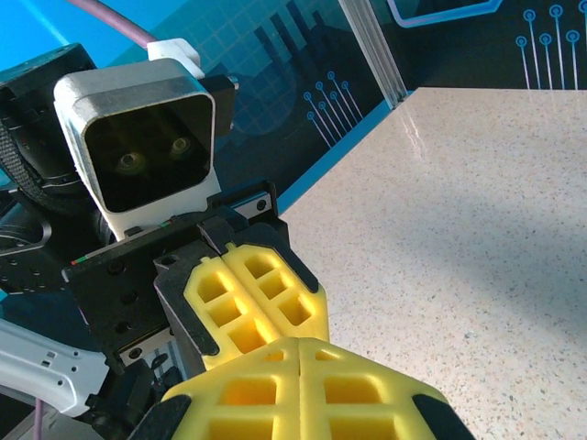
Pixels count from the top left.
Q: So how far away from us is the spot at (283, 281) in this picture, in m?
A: Approximately 0.137 m.
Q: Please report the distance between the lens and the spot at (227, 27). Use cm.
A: 67.8 cm, roughly.
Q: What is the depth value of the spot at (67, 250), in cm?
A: The camera is 22.0 cm from the spot at (67, 250).
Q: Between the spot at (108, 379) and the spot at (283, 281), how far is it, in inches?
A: They're about 16.0 in apart.
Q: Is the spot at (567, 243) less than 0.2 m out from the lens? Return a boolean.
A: false
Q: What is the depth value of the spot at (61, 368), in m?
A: The spot at (61, 368) sits about 0.401 m away.
